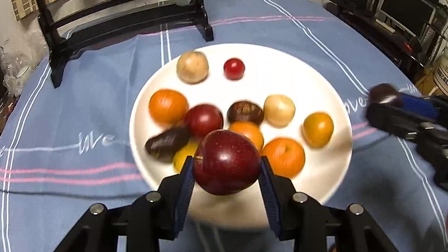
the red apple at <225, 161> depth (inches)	3.7
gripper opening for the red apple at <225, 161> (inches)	1.4
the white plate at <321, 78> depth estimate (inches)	9.7
